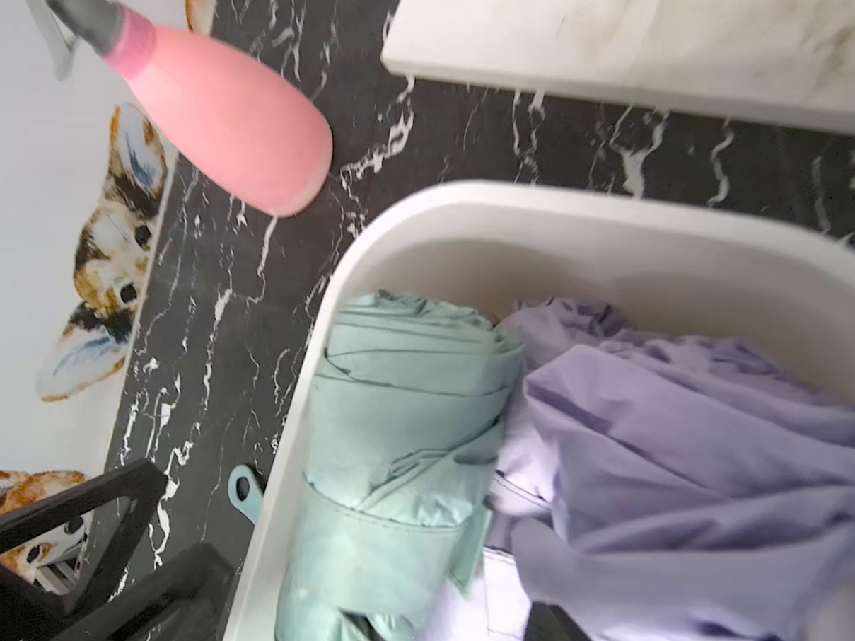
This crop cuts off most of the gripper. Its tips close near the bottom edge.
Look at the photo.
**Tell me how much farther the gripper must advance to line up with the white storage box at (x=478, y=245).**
Looks like 4.2 in.

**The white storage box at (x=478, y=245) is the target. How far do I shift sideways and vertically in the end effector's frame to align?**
Go 1.5 in right and 1.8 in up.

